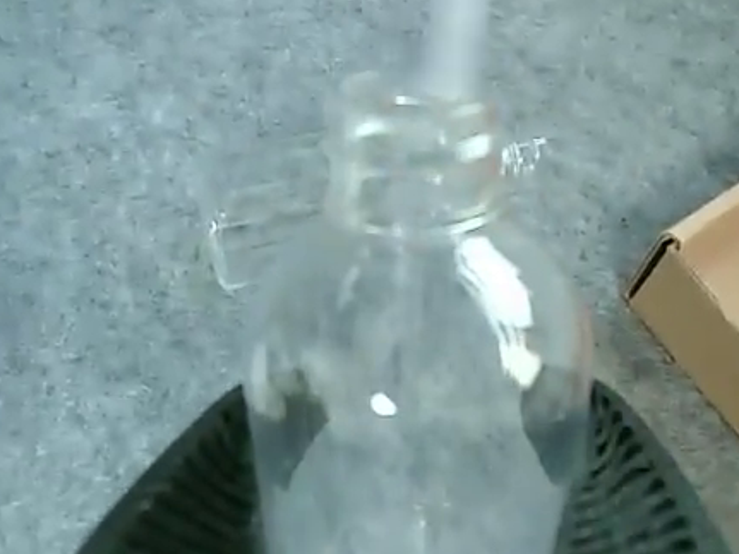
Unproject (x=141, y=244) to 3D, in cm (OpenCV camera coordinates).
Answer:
(-7.1, -1.1, 25.2)

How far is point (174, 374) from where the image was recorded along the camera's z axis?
0.23 metres

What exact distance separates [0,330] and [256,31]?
0.14 meters

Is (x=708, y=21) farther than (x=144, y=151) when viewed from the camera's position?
Yes

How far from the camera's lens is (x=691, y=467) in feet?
0.74

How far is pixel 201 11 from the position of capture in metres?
0.30

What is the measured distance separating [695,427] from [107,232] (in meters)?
0.19

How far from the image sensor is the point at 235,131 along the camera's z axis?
0.898ft

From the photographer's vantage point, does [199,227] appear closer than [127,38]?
Yes

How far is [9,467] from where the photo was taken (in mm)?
220

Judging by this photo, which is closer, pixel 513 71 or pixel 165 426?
pixel 165 426

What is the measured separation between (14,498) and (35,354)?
0.04 m

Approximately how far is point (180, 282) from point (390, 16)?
0.14 metres

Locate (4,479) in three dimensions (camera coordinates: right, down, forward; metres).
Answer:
(-0.095, 0.053, 0.219)

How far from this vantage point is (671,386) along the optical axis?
236mm

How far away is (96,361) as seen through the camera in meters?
0.23

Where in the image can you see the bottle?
(415, 337)

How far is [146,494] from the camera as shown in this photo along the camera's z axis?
0.09m
